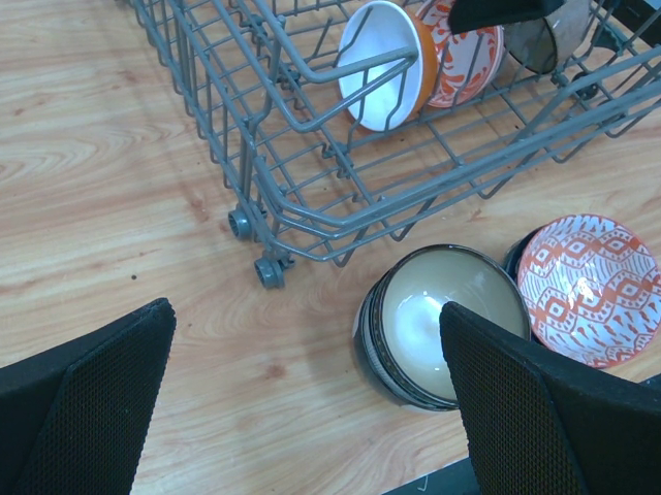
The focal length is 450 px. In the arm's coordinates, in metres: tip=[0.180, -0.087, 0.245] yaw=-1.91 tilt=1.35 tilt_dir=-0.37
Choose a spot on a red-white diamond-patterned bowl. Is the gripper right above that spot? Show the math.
Red-white diamond-patterned bowl: pixel (590, 273)
Going straight down, the gripper lands at: (268, 406)
Error right in the image ≈ 0.266 m
Error up in the image ≈ 0.108 m
Image right, in the arm's axes = (cos(yaw), sin(yaw)) = (cos(-1.91), sin(-1.91)) = (-0.333, -0.943)
Image up, in the arm's axes = (-sin(yaw), cos(yaw)) = (0.943, -0.333)
Move = error right * image right + error up * image up = 0.266 * (-0.333, -0.943) + 0.108 * (0.943, -0.333) = (0.013, -0.287) m
Target = tip + move = (0.180, -0.087) + (0.013, -0.287) = (0.193, -0.374) m
Distance to move = sqrt(0.013^2 + (-0.287)^2) = 0.287 m
Lined up (within 0.02 m)? 0.287 >= 0.02, so no
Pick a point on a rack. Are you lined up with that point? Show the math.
Rack: pixel (337, 185)
Going straight down, the gripper lands at: (268, 406)
Error right in the image ≈ 0.058 m
Error up in the image ≈ 0.217 m
Image right, in the arm's axes = (cos(yaw), sin(yaw)) = (cos(-1.91), sin(-1.91)) = (-0.333, -0.943)
Image up, in the arm's axes = (-sin(yaw), cos(yaw)) = (0.943, -0.333)
Move = error right * image right + error up * image up = 0.058 * (-0.333, -0.943) + 0.217 * (0.943, -0.333) = (0.185, -0.127) m
Target = tip + move = (0.180, -0.087) + (0.185, -0.127) = (0.365, -0.214) m
Distance to move = sqrt(0.185^2 + (-0.127)^2) = 0.224 m
Lined up (within 0.02 m)? 0.224 >= 0.02, so no
